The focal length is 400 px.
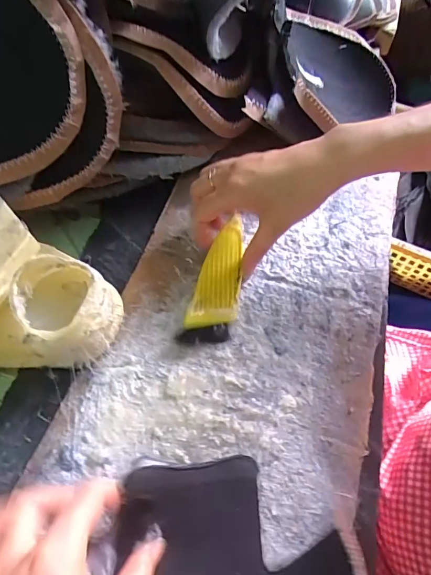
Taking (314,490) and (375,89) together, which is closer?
(314,490)

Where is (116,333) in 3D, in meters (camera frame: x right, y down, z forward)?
(-0.082, 0.038, 0.334)

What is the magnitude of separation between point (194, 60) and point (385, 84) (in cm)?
27.0

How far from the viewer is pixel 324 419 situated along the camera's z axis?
31.6 cm

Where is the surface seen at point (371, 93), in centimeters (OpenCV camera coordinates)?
(19.2, -23.9, 49.8)

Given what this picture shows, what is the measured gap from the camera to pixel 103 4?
1.077 ft

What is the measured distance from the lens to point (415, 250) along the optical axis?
625mm

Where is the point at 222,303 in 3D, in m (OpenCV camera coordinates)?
(0.006, 0.014, 0.355)

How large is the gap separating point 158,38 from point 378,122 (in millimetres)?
200

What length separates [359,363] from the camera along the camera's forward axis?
344 millimetres

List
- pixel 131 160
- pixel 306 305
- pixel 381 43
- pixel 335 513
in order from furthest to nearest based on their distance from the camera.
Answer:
pixel 381 43 → pixel 131 160 → pixel 306 305 → pixel 335 513

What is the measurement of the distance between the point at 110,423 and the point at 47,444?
0.048m

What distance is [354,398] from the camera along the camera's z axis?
1.078 feet

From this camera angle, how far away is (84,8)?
1.028ft

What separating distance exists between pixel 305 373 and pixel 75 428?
0.612ft

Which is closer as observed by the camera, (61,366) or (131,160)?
(61,366)

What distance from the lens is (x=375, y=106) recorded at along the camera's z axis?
1.641 feet

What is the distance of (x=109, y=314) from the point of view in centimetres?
32.5

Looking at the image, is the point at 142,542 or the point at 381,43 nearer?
the point at 142,542

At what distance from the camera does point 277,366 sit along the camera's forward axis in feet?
1.099

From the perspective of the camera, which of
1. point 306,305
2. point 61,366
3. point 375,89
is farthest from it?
point 375,89

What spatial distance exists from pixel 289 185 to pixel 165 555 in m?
0.275

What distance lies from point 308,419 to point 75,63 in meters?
0.334
